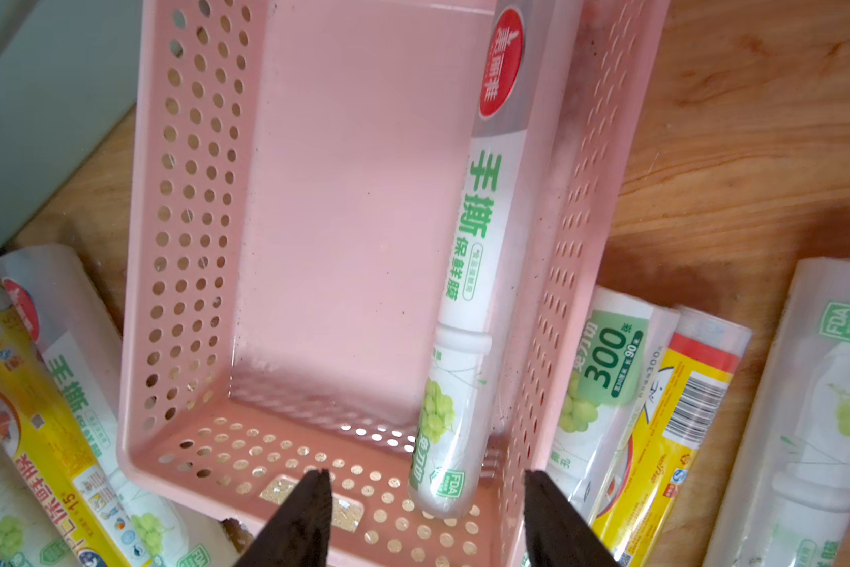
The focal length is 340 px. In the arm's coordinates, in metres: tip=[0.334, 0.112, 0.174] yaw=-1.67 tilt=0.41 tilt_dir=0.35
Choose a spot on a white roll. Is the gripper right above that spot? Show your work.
White roll: pixel (797, 443)
Where the gripper would land: (471, 370)
Error right in the picture ≈ 0.178 m
Error up in the picture ≈ -0.031 m
Picture right, in the arm's axes = (cos(yaw), sin(yaw)) = (cos(-1.67), sin(-1.67)) = (-0.099, -0.995)
Picture up, in the arm's axes = (-sin(yaw), cos(yaw)) = (0.995, -0.099)
Move = error right * picture right + error up * picture up = 0.178 * (-0.099, -0.995) + (-0.031) * (0.995, -0.099) = (-0.048, -0.174) m
Goal = tip + move = (0.334, 0.112) + (-0.048, -0.174) = (0.286, -0.062) m
Distance to move = sqrt((-0.048)^2 + (-0.174)^2) = 0.180 m
Lined up (within 0.02 m)? 0.180 >= 0.02, so no
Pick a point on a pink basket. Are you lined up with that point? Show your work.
Pink basket: pixel (303, 128)
Where the gripper would land: (471, 370)
Error right in the picture ≈ -0.131 m
Error up in the picture ≈ 0.154 m
Picture right, in the arm's axes = (cos(yaw), sin(yaw)) = (cos(-1.67), sin(-1.67)) = (-0.099, -0.995)
Picture up, in the arm's axes = (-sin(yaw), cos(yaw)) = (0.995, -0.099)
Move = error right * picture right + error up * picture up = -0.131 * (-0.099, -0.995) + 0.154 * (0.995, -0.099) = (0.166, 0.115) m
Goal = tip + move = (0.334, 0.112) + (0.166, 0.115) = (0.500, 0.227) m
Distance to move = sqrt(0.166^2 + 0.115^2) = 0.202 m
Lined up (within 0.02 m)? 0.202 >= 0.02, so no
